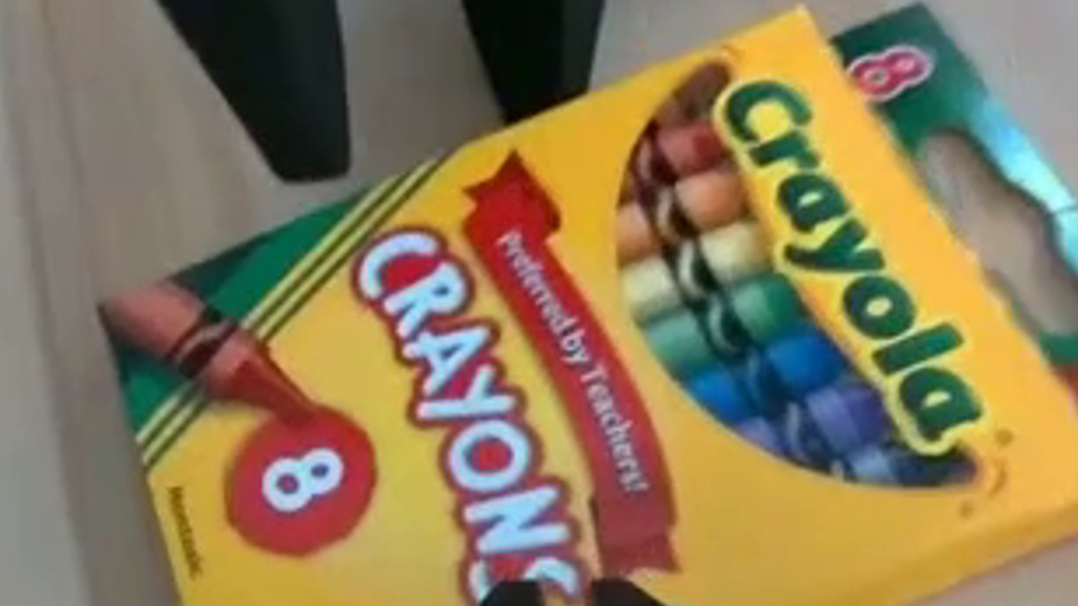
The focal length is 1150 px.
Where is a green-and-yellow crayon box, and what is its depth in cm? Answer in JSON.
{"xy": [638, 352], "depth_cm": 12.8}
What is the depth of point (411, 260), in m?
0.138
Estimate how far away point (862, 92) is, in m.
0.145
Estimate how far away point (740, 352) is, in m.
0.125
